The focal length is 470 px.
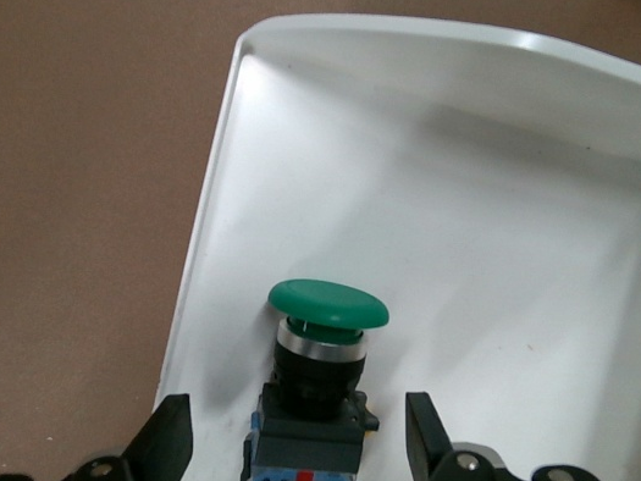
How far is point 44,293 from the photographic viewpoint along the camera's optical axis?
239 mm

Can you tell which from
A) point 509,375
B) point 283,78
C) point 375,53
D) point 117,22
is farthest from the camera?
point 117,22

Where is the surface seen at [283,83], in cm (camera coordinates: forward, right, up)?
(16.8, -1.3, 5.6)

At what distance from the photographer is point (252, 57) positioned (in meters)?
0.17

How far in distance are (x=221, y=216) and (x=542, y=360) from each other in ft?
0.46

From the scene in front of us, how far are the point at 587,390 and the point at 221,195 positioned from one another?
6.44 inches

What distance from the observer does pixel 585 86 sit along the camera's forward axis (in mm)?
131

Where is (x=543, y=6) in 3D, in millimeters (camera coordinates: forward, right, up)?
(258, 124, 130)

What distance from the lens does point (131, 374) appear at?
0.25 m

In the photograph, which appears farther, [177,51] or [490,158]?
[177,51]

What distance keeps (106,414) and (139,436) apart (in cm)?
14.2

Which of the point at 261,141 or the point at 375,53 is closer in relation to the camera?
the point at 375,53

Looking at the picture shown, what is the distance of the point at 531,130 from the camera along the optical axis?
18.0cm

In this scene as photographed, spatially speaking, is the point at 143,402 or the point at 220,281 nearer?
the point at 220,281

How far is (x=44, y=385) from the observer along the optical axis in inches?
9.58

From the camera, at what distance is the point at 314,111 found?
17.0cm

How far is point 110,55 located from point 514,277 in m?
0.21

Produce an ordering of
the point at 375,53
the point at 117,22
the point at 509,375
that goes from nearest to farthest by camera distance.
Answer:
1. the point at 375,53
2. the point at 509,375
3. the point at 117,22

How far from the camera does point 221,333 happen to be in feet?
0.57

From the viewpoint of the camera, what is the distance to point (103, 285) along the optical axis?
0.24 m

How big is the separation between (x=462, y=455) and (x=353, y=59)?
122mm

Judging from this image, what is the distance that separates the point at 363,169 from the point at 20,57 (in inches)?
7.07

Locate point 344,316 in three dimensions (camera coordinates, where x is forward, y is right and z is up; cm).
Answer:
(15.0, 0.8, -2.4)
